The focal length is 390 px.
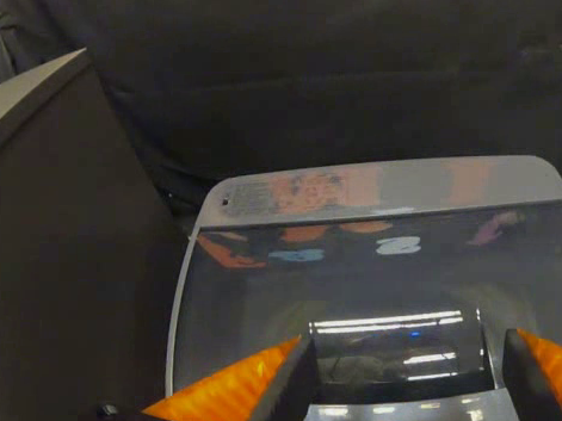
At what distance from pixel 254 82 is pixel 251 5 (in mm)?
194

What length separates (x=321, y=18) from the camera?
0.652m

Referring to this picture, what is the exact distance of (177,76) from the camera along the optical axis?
83.8cm

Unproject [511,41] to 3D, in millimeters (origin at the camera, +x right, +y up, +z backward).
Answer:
(413, 378, -582)

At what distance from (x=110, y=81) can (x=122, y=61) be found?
88 millimetres

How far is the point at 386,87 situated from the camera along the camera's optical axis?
733 mm

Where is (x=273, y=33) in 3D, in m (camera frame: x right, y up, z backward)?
(-0.037, 0.390, -0.701)

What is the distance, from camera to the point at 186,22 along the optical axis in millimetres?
719

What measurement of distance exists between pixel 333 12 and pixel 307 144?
0.363 metres

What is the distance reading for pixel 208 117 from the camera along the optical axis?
0.918m

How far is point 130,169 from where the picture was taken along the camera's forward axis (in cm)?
34.1

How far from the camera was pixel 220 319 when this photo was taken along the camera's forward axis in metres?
0.331

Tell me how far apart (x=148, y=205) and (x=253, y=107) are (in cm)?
55.7

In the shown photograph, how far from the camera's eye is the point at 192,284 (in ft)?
1.143

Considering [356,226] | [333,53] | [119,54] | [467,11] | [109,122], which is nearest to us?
[109,122]

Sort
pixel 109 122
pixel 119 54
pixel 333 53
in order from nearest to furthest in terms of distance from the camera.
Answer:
pixel 109 122, pixel 333 53, pixel 119 54

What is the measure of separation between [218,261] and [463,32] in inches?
24.59

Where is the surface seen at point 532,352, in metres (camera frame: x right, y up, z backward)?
(0.086, -0.063, -0.112)

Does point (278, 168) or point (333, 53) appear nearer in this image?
point (333, 53)

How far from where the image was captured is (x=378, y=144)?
2.790 feet

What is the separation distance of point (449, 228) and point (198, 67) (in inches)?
27.50

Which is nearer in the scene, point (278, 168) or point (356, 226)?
point (356, 226)

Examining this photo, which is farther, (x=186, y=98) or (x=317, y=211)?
(x=186, y=98)
